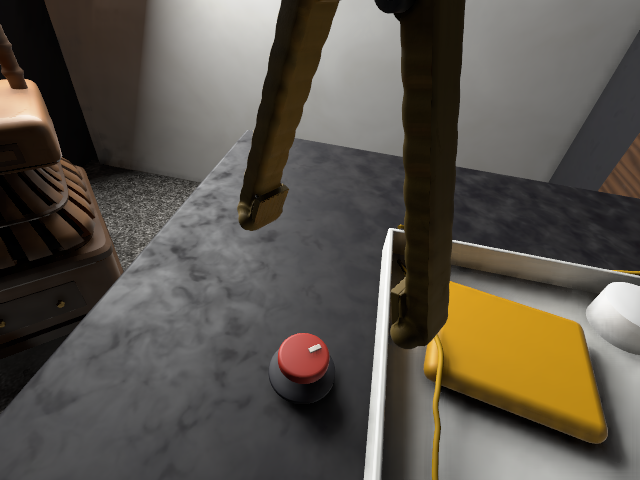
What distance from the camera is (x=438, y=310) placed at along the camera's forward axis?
0.221 m

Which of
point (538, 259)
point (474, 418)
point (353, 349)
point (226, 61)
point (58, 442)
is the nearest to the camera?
point (58, 442)

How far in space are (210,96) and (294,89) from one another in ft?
5.338

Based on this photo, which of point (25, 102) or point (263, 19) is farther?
point (263, 19)

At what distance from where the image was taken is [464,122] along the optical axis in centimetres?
151.9

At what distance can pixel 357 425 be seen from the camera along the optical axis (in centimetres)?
37.0

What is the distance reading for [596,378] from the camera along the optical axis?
43.3cm

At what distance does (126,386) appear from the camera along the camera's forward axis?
37.7 centimetres

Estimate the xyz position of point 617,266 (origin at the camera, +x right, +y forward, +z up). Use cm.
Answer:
(51.2, 61.1, -4.6)

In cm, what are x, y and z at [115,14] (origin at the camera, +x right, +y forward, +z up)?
(-86.7, 150.7, 95.6)

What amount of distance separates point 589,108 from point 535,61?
0.989 feet

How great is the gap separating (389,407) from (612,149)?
136.7 centimetres

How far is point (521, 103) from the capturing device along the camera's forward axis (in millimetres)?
1432

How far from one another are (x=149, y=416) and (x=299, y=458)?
6.13 inches

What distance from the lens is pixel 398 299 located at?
22.1 cm

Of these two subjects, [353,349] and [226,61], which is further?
[226,61]

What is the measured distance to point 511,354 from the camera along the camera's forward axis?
41.4 cm

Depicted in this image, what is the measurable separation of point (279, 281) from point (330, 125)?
1277mm

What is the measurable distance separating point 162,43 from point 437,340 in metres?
1.705

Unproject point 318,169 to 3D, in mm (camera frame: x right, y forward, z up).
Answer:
(-3, 762, 151)

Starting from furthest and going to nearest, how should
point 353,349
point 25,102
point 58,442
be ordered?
point 25,102
point 353,349
point 58,442

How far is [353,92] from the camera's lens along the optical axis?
1527 mm

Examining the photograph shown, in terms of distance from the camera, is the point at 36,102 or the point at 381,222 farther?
the point at 36,102
